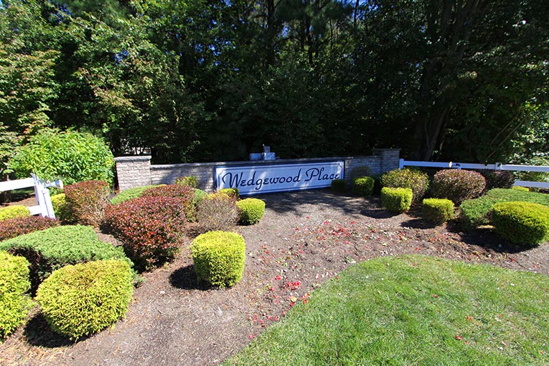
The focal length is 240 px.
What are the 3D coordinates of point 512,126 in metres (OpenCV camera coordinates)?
(7.94, -1.88, 7.95)

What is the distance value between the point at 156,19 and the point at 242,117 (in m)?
5.30

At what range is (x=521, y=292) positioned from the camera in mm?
3088

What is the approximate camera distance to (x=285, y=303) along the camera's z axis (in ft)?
9.51

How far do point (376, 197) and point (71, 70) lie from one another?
11.9 meters

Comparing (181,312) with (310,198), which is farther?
(310,198)

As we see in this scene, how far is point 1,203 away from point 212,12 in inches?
429

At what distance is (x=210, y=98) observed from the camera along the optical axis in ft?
35.8

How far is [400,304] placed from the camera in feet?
9.28

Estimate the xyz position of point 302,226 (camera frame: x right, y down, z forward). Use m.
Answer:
(0.62, 0.96, 5.23)

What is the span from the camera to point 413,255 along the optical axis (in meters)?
4.09

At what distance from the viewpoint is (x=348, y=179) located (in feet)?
31.3

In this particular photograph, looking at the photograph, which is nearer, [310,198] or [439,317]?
[439,317]

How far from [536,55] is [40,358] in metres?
11.8

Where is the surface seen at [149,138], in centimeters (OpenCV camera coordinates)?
(-484, -173, 925)

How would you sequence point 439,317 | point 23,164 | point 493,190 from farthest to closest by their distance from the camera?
point 493,190 → point 23,164 → point 439,317

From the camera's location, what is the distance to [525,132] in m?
8.09

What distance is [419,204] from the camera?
6703 mm

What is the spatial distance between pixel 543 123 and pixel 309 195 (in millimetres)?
8365

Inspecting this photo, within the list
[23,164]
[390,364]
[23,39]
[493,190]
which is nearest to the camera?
[390,364]

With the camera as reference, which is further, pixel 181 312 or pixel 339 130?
pixel 339 130

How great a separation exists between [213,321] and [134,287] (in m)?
1.28

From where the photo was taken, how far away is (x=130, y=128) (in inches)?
356
